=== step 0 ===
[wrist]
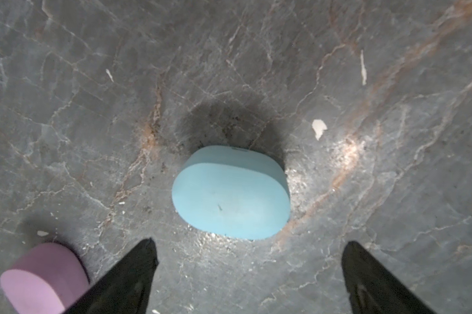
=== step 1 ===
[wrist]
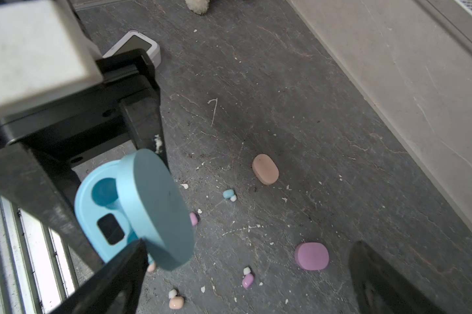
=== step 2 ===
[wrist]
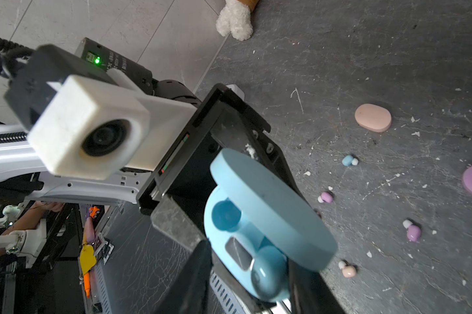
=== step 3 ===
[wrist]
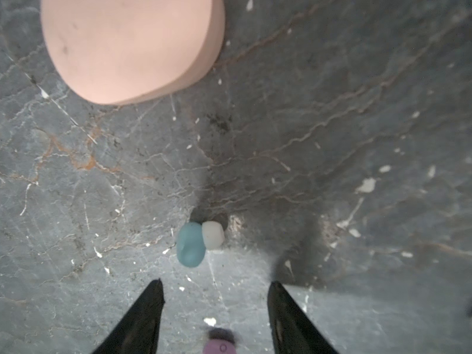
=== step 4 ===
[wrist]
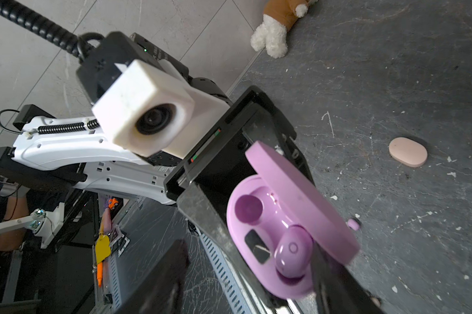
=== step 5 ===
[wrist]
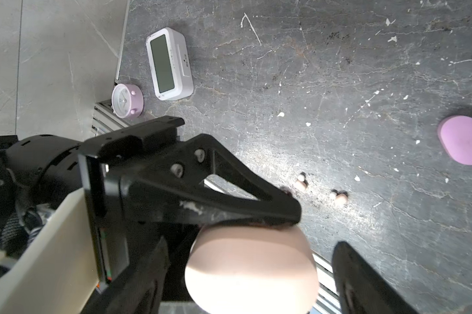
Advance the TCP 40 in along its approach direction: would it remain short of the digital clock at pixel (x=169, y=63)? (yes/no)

No.

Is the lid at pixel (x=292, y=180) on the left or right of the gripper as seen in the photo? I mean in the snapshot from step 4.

Right.

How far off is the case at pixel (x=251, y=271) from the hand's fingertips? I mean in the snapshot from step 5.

About 0.3 in.

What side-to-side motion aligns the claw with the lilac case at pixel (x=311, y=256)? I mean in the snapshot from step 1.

4.4 in to the right.

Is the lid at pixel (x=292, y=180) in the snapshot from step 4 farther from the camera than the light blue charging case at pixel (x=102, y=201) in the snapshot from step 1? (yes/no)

No.

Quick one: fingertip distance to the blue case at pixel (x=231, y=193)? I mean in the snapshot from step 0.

About 1.0 in.

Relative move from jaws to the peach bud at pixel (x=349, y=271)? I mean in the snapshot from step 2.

6.4 in to the right, 10.7 in down and 6.1 in forward.

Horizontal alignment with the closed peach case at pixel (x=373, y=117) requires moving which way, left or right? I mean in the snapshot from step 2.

Right.

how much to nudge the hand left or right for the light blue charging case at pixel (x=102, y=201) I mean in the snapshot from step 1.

3.0 in to the left.

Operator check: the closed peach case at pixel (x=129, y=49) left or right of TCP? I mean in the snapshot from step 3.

Left.

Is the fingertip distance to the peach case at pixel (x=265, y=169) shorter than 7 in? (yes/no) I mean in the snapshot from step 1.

No.

